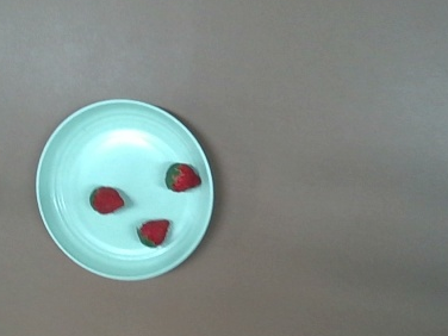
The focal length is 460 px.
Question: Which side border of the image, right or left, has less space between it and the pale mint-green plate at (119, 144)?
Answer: left

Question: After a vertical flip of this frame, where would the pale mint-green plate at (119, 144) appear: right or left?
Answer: left

